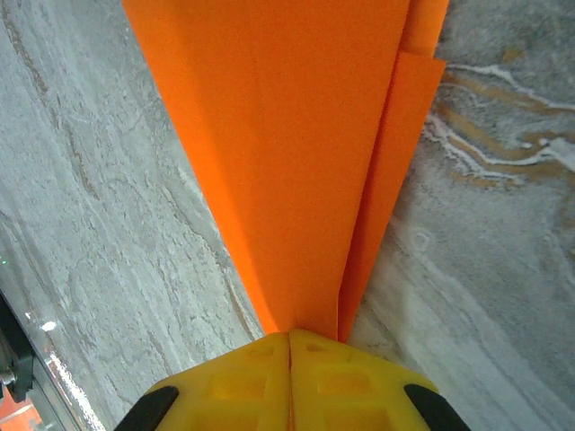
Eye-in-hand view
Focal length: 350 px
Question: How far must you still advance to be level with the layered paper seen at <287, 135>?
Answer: 6 millimeters

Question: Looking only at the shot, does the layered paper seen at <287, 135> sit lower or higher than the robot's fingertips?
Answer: higher

